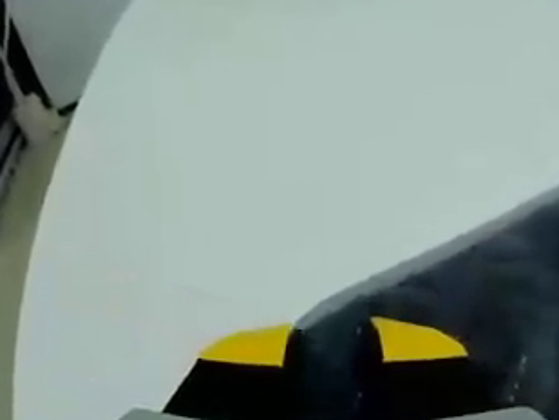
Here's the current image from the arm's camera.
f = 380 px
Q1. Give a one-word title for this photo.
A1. Gripper

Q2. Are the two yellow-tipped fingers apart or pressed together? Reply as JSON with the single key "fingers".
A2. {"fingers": "apart"}

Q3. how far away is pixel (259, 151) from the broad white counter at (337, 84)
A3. ~74 mm

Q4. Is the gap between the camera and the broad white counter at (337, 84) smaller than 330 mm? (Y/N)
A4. Y

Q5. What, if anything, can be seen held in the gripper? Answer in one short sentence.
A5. No object can be seen held in the gripper.

